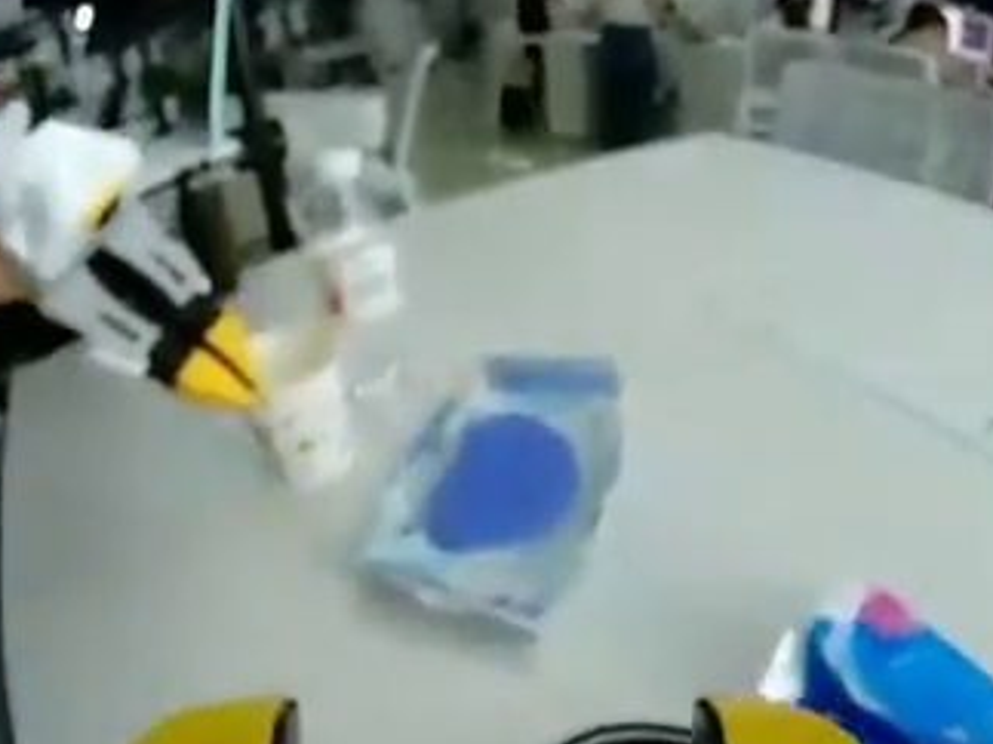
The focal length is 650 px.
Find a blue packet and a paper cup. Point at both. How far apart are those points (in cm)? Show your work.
Blue packet: pixel (490, 505), depth ~ 35.4 cm
Paper cup: pixel (305, 410), depth ~ 35.8 cm
Offset in the image plane ~ 11.6 cm
Depth offset = 35.8 - 35.4 = 0.4 cm
Straight-line distance = sqrt(offset in the image plane**2 + depth offset**2) = sqrt(11.6**2 + 0.4**2) = 11.6 cm
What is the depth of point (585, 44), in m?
3.586
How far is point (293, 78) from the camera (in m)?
4.278
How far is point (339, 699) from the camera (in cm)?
26.8
